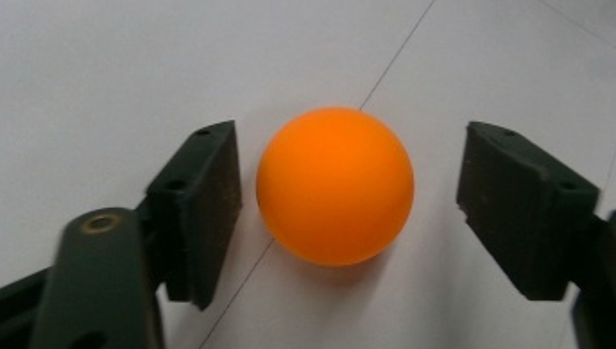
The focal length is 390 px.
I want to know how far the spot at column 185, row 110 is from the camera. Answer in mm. 124
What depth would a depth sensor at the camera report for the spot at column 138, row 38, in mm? 130
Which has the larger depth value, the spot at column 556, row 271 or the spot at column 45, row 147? spot at column 45, row 147
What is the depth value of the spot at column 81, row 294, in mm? 53
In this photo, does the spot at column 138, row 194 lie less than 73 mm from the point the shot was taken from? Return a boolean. False
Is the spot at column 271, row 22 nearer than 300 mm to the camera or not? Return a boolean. True
